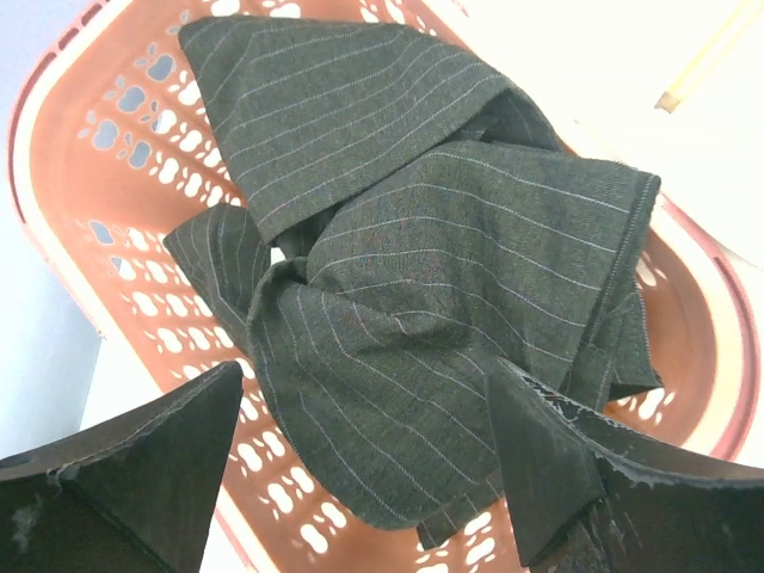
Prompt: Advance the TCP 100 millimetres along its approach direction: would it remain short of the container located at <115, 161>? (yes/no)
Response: yes

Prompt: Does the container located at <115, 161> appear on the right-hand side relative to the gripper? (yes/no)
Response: no

